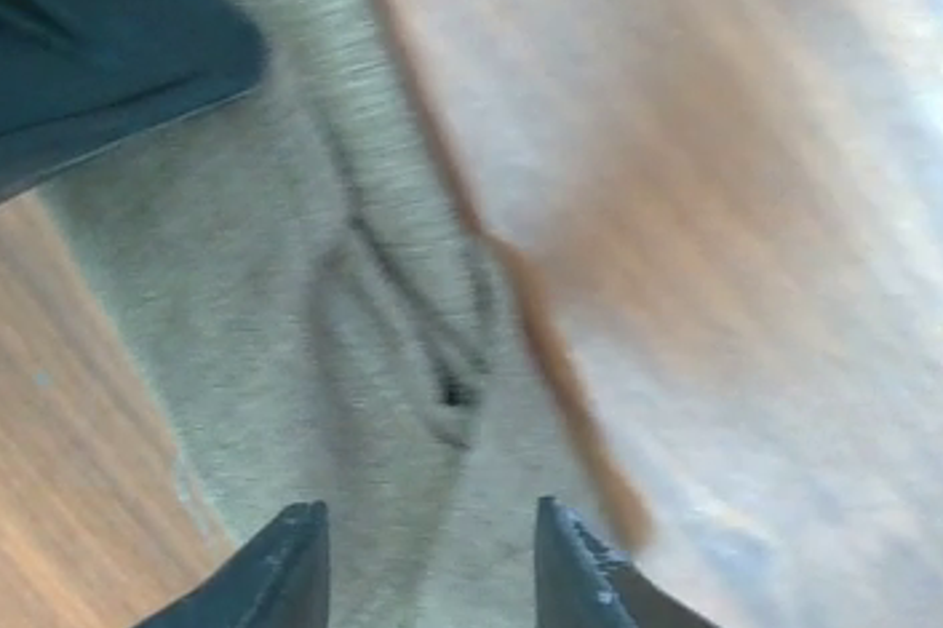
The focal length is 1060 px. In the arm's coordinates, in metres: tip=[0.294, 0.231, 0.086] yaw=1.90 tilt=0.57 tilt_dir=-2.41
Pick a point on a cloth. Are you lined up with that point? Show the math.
Cloth: pixel (284, 260)
Where the gripper would land: (521, 361)
Offset right in the picture: about -0.047 m
Offset up in the picture: about 0.021 m
Picture right, in the arm's axes = (cos(yaw), sin(yaw)) = (cos(1.90), sin(1.90)) = (-0.323, 0.946)
Picture up, in the arm's axes = (-sin(yaw), cos(yaw)) = (-0.946, -0.323)
Move = offset right * picture right + offset up * picture up = -0.047 * (-0.323, 0.946) + 0.021 * (-0.946, -0.323) = (-0.005, -0.051) m
New position = tip + move = (0.294, 0.231) + (-0.005, -0.051) = (0.289, 0.180) m
Distance to move = sqrt((-0.005)^2 + (-0.051)^2) = 0.051 m
Lined up (within 0.02 m)? 0.051 >= 0.02, so no
